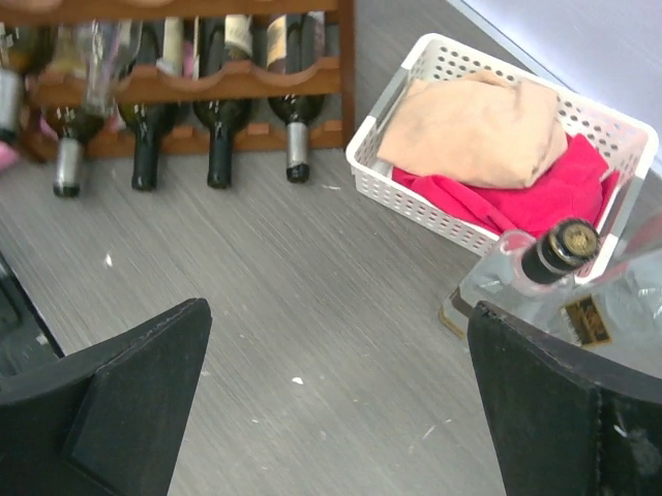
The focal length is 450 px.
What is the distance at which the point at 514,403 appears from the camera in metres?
0.107

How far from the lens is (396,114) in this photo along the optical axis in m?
0.531

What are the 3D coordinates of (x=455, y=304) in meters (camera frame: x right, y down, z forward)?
(0.110, 0.050, 0.392)

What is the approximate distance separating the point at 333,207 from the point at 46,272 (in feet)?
1.203

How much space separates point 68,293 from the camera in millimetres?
551

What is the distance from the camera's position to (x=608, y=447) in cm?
6.9

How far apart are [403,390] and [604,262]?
24.9 cm

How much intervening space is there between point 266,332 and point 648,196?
508 mm

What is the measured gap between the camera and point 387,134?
1.716 feet

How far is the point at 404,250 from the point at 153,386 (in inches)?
18.06

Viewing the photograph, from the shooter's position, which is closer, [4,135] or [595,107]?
[4,135]

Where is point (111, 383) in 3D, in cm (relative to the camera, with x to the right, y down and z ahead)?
(-4.3, 2.7, 8.9)

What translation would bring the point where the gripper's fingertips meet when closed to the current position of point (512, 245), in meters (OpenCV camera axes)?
(0.134, -0.022, 0.181)

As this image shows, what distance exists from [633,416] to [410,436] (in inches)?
17.93

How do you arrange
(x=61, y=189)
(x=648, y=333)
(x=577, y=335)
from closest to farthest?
(x=648, y=333), (x=577, y=335), (x=61, y=189)

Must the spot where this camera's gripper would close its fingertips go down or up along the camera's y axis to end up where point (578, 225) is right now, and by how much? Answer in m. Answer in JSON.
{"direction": "up", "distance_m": 0.033}

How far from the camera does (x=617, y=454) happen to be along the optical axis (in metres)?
0.067

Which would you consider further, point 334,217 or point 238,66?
point 334,217

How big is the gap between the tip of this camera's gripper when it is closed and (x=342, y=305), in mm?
383

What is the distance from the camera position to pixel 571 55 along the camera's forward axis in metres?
0.593

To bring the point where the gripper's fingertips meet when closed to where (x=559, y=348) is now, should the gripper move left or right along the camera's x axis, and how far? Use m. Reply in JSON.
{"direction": "right", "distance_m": 0.049}

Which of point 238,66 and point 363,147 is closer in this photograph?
point 238,66

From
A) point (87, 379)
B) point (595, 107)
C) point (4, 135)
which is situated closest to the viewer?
point (87, 379)

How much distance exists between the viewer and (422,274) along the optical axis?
1.758 ft

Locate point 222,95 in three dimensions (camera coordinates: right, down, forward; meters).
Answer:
(-0.115, -0.163, 0.483)

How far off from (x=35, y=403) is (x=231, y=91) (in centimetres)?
45.7

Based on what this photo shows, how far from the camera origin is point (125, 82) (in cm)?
47.0
